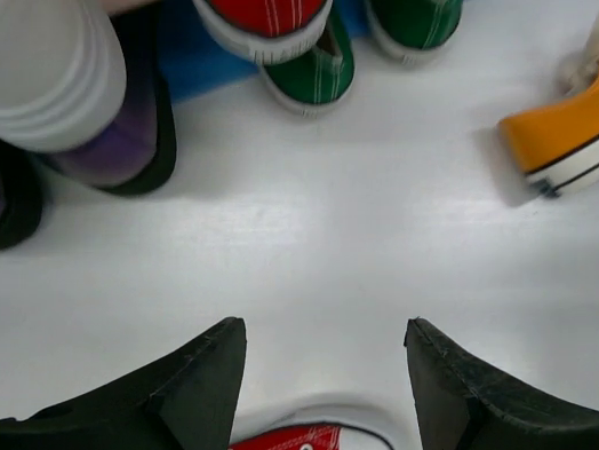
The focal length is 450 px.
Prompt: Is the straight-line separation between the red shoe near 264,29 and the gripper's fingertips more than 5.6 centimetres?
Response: Yes

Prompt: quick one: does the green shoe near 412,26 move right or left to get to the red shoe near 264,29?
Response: left

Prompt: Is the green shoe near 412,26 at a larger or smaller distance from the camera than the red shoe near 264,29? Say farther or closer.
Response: farther

